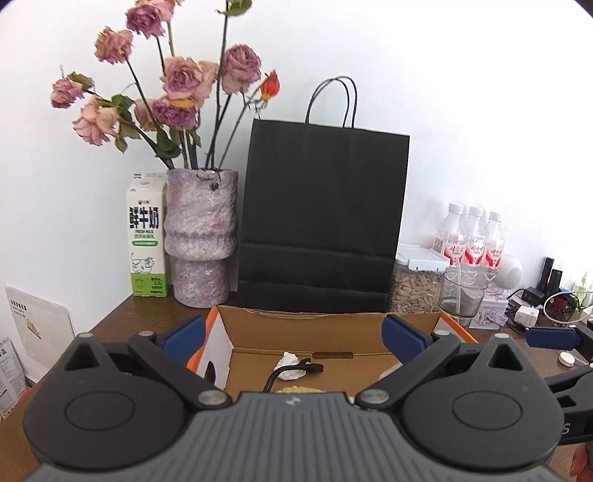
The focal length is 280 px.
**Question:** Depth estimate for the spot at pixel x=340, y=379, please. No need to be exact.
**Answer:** I'd estimate 32cm.

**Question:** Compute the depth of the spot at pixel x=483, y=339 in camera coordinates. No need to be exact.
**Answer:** It's 41cm away.

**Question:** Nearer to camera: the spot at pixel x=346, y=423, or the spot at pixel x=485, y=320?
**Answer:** I'd say the spot at pixel x=346, y=423.

